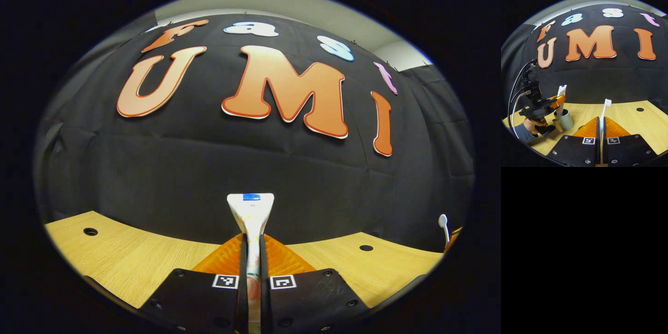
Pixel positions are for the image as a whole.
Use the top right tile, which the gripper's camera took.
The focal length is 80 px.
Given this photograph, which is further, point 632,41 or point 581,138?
point 632,41

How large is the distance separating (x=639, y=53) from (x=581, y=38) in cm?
41.6

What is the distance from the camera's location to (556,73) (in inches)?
23.48

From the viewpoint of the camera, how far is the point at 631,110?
13.70 inches

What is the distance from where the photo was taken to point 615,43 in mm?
382

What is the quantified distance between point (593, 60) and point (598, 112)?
0.37 metres

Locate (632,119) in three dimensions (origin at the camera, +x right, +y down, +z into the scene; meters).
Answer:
(0.223, 0.202, 0.262)

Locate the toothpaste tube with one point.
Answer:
(561,90)

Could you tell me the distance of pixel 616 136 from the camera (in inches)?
2.53

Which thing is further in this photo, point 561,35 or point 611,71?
point 561,35

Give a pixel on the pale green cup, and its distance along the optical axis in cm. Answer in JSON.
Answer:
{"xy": [565, 120], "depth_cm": 26.5}

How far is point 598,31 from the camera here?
0.39 m

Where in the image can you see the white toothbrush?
(603,115)

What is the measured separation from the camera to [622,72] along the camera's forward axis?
421 mm

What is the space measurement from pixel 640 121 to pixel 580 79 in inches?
18.87

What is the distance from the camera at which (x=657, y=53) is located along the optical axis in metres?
0.28

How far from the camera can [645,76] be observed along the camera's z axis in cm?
36.7

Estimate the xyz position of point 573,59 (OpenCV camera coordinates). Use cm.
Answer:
(-9.0, -19.9, 51.1)

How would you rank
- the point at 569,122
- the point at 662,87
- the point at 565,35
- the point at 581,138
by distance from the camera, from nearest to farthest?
the point at 581,138, the point at 569,122, the point at 662,87, the point at 565,35

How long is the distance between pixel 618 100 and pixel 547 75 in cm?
66.0

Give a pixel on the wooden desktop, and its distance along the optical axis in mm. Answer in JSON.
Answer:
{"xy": [650, 130], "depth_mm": 146}
